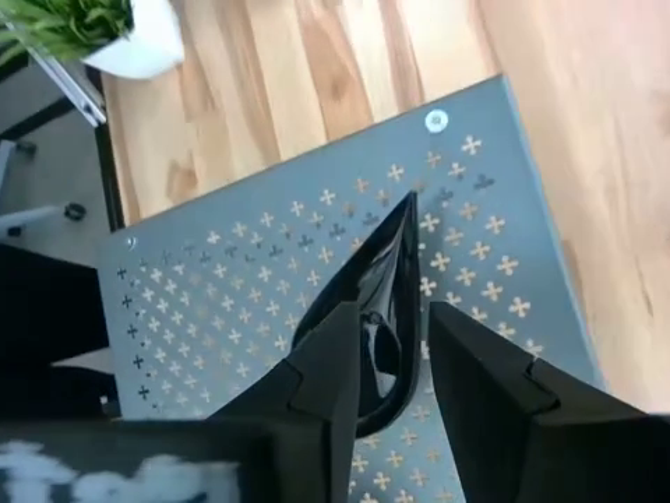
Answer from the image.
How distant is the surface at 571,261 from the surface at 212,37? 36.4 centimeters
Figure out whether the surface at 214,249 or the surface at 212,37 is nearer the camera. the surface at 214,249
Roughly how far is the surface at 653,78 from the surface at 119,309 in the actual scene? 34.7 centimeters
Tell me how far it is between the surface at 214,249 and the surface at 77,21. 24.8 centimeters
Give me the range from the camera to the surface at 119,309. 24.6 centimeters
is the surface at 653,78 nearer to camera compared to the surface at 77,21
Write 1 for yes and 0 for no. 1
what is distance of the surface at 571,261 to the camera 29.0 centimeters
